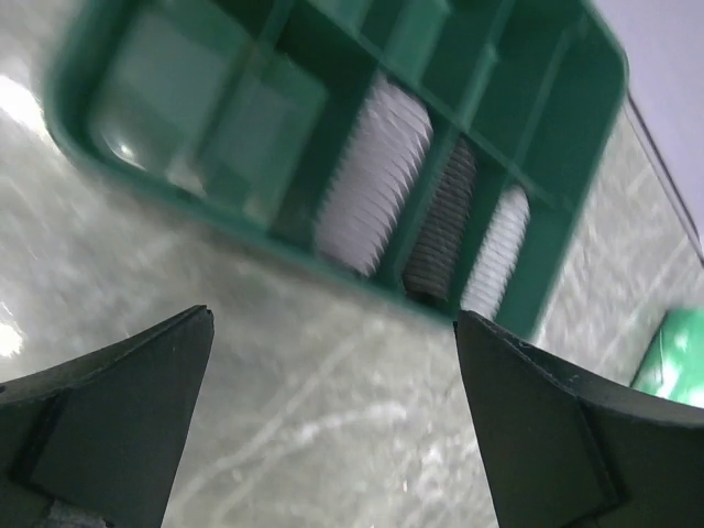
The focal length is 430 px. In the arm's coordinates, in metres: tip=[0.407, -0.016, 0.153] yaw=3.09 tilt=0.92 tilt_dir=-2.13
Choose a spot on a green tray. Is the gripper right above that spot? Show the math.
Green tray: pixel (157, 83)
Going straight down, the gripper lands at: (220, 272)
Offset right in the picture ≈ -0.034 m
Offset up in the picture ≈ 0.106 m
Picture right, in the arm's axes = (cos(yaw), sin(yaw)) = (cos(3.09), sin(3.09)) = (-0.999, 0.052)
Picture up, in the arm's axes = (-sin(yaw), cos(yaw)) = (-0.052, -0.999)
Move = offset right × picture right + offset up × picture up = -0.034 × (-0.999, 0.052) + 0.106 × (-0.052, -0.999) = (0.028, -0.108) m
Target = tip + move = (0.407, -0.016) + (0.028, -0.108) = (0.435, -0.124) m
Length of the move = √(0.028² + (-0.108)²) = 0.112 m
Lined up (within 0.02 m)? 0.112 ≥ 0.02, so no
